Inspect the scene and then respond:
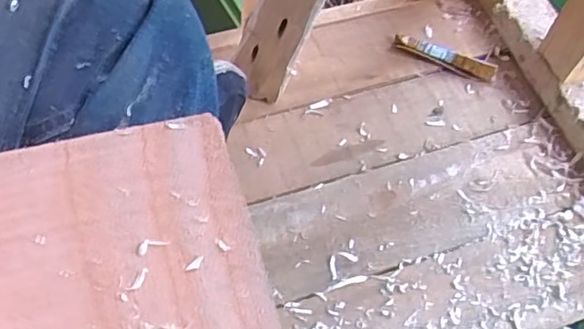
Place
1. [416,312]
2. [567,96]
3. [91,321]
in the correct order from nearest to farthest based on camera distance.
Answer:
1. [91,321]
2. [416,312]
3. [567,96]

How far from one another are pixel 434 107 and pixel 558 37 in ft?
0.42

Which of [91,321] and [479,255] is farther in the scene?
[479,255]

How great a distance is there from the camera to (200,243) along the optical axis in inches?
10.35

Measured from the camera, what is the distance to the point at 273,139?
558mm

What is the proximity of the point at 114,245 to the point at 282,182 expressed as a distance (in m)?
0.28

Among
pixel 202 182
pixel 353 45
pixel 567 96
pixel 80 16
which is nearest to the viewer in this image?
pixel 202 182

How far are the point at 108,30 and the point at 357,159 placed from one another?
11.46 inches

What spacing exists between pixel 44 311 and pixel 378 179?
1.139 feet

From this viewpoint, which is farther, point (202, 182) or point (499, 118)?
point (499, 118)

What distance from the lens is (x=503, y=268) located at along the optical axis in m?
0.50

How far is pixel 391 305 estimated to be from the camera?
482 mm

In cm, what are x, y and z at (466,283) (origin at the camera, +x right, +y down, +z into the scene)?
(14.3, 9.7, 49.4)

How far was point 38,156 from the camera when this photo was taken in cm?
28.0

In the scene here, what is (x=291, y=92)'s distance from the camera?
22.97 inches

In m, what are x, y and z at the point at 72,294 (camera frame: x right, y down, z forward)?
(-0.091, 0.054, 0.250)

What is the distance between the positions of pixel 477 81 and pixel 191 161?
395 millimetres

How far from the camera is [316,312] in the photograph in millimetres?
478

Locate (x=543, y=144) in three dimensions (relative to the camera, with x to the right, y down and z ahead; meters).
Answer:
(0.234, -0.019, 0.561)

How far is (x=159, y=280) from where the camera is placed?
254mm

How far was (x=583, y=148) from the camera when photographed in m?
0.54

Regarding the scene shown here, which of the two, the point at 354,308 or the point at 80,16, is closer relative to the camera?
the point at 80,16

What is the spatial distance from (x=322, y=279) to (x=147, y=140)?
0.814 ft
